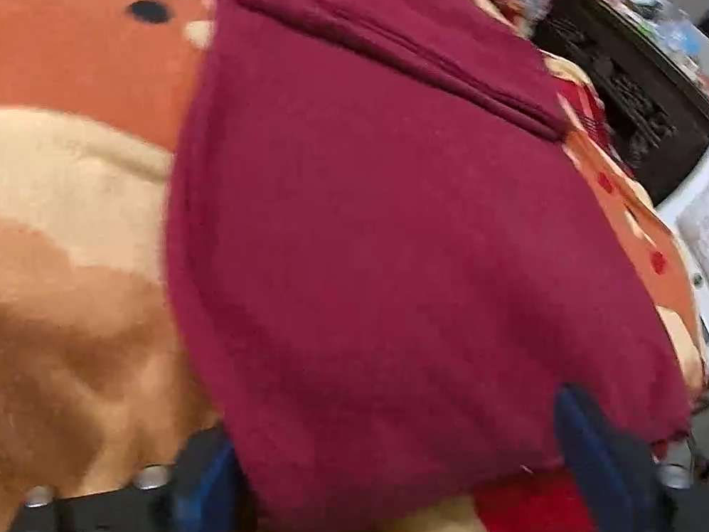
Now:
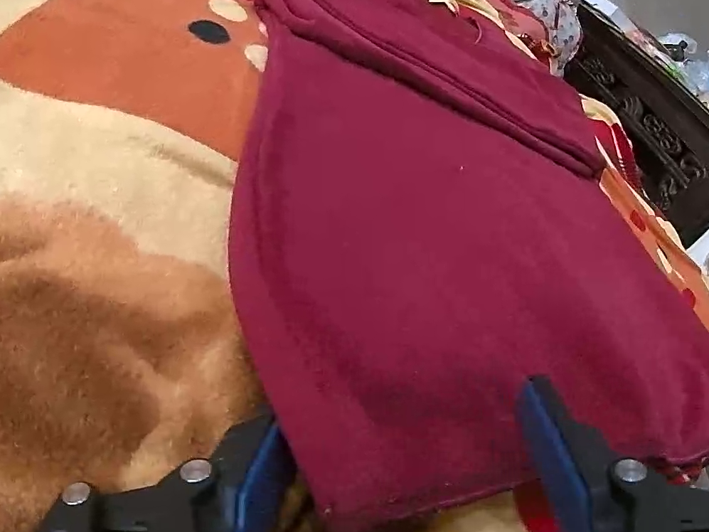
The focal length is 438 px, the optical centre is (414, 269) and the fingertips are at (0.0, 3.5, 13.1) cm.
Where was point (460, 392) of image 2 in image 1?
[413, 391]
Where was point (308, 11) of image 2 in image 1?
out of view
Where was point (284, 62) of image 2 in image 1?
[228, 37]
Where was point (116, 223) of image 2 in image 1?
[48, 237]
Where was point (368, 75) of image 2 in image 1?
[318, 44]
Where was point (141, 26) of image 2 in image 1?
[78, 14]
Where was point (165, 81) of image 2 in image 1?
[100, 72]
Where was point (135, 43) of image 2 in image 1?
[71, 34]
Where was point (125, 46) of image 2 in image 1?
[60, 38]
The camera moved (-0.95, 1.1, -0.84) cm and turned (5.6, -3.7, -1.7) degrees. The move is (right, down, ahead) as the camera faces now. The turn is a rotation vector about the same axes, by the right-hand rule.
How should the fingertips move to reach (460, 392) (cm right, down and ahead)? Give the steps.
In image 1: (413, 391)
Lens distortion: small
With the camera's turn undone = (413, 391) rotated by (-5.6, 3.7, 1.7) degrees = (437, 439)
Shift in y = 439 - 392 = 47 px
Pixels from centre = 439 - 269 = 170 px
Depth = (focal length × move down - pixels from centre × move ahead) / shift = (438 × 1.1 - 170 × (-0.84)) / 47 = (481.8 - (-142.8)) / 47 = 624.6 / 47 = 13.3 cm
Right of the camera ≈ 1.4 cm
Down from the camera ≈ 3.9 cm
Offset = (right, down, depth) - fingertips = (1.4, 3.9, 13.3) - (0.0, 3.5, 13.1) = (1.4, 0.4, 0.2) cm
Between the fingers? yes
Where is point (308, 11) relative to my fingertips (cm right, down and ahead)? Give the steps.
In image 1: out of view, so can't triangulate
Depth by eye ≈ 26.8 cm
Right of the camera ≈ -7.6 cm
Down from the camera ≈ -18.5 cm
Offset = (right, down, depth) - fingertips = (-7.6, -18.5, 26.8) - (0.0, 3.5, 13.1) = (-7.6, -22.0, 13.7) cm
Between the fingers? no
